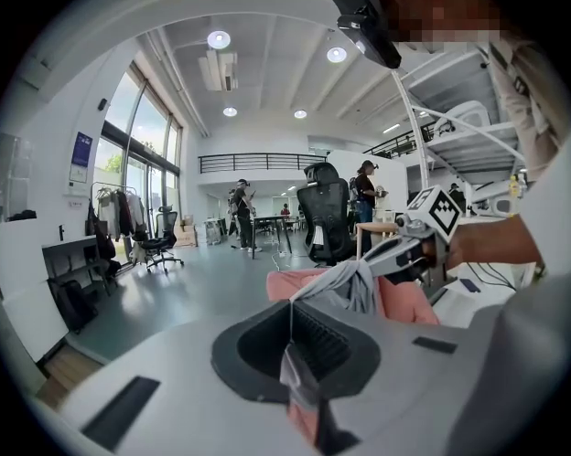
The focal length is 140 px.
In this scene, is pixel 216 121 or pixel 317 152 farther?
pixel 317 152

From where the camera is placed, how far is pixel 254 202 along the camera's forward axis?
22.673 feet

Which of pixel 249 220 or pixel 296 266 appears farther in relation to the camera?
pixel 249 220

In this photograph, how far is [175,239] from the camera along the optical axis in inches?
85.59

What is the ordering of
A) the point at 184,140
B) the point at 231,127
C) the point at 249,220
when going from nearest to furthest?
the point at 249,220 < the point at 184,140 < the point at 231,127

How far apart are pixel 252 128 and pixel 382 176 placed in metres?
5.524

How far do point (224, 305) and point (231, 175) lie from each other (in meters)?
5.466

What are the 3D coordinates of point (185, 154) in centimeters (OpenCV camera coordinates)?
(-357.9, -260.8, 393.3)

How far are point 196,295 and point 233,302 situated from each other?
482mm

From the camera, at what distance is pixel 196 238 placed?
372.0 cm

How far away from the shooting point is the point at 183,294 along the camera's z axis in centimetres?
127.3

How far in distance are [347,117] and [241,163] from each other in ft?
17.239

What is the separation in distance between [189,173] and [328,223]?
212.58 inches

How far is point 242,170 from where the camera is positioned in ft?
18.016

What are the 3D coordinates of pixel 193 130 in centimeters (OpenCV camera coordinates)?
(-369.3, -392.1, 420.9)

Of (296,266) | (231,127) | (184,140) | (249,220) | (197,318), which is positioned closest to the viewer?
(197,318)

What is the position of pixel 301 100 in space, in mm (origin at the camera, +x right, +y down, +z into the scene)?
(646, -5236, 4423)

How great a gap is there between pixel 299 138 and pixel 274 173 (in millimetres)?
2039

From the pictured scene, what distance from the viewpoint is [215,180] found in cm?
528.0

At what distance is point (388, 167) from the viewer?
140.73 inches

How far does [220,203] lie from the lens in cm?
732.6

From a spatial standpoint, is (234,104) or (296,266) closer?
(296,266)

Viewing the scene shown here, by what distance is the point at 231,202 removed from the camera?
9.428 ft
